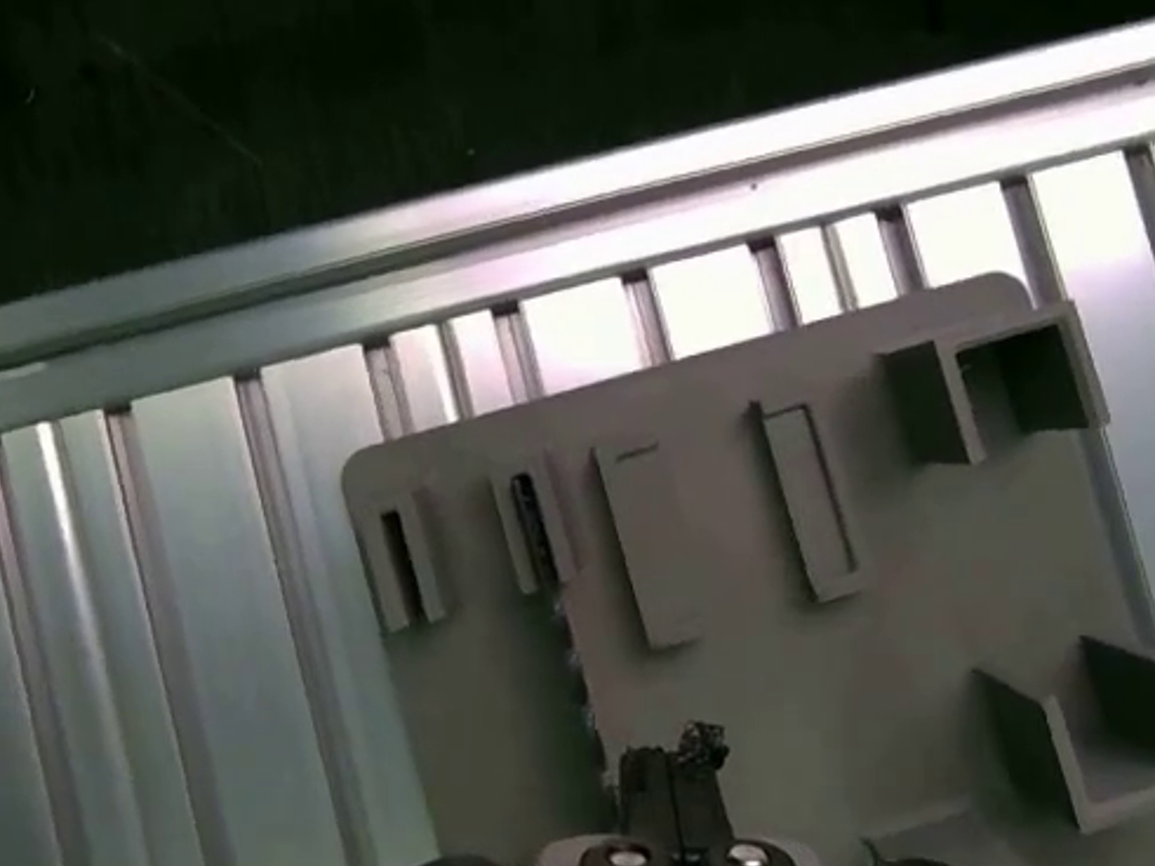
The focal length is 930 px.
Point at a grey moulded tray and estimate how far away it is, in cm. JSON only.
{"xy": [822, 537], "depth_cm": 25.8}
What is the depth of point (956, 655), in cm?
26.5
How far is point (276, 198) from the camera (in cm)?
107.8
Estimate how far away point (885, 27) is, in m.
1.10
